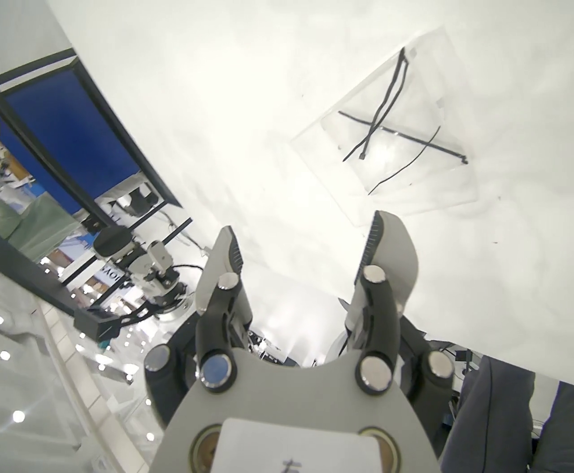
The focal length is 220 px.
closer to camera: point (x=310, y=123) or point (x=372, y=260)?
Closer: point (x=372, y=260)
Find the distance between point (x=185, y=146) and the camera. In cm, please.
That's 32.1 cm.
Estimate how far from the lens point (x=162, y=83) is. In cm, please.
Estimated at 25.3 cm.
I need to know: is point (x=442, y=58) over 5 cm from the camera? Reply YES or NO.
YES
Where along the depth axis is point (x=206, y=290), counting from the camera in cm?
Maybe 9.1 cm.
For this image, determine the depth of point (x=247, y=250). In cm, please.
Depth: 46.6 cm.
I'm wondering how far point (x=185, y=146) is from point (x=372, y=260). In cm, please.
Estimated: 33.4 cm.
